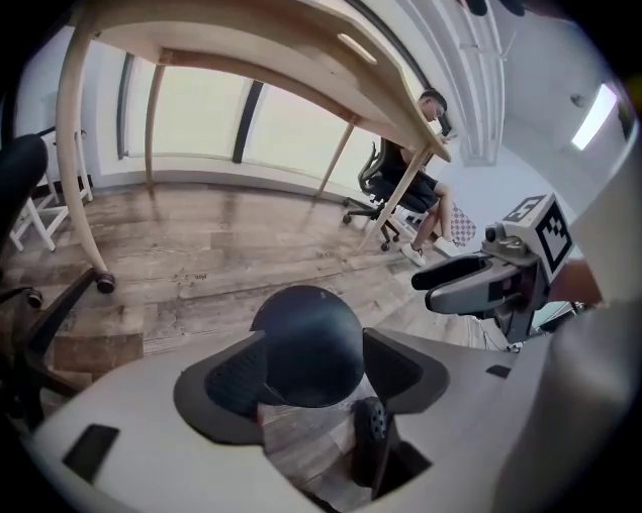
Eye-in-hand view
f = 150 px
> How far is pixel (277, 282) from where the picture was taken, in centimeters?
56.2cm
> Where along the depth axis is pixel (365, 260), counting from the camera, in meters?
0.952m
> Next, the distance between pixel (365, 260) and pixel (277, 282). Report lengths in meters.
0.600m
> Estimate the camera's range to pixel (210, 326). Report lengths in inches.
13.8in
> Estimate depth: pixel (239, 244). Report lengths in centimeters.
59.6cm
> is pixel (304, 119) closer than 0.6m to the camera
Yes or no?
No
